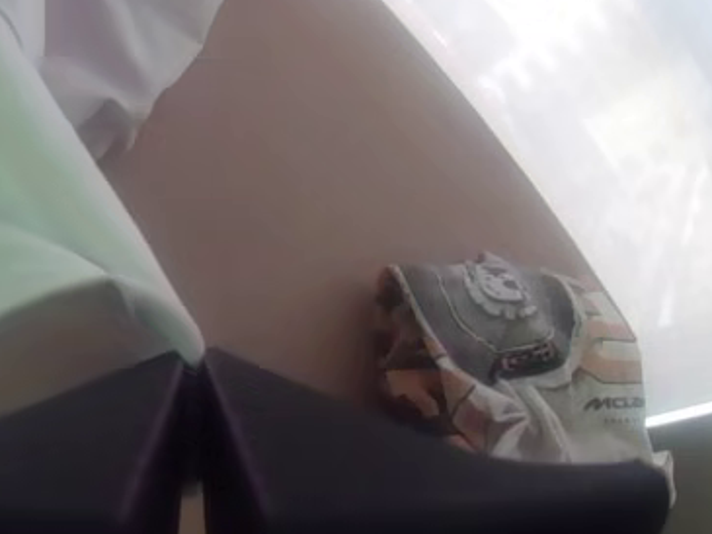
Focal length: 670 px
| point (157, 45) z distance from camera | 0.404 m |
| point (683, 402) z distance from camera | 0.915 m |
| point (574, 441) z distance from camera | 0.413 m |
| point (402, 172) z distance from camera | 0.514 m |
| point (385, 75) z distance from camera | 0.539 m |
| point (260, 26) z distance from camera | 0.476 m |
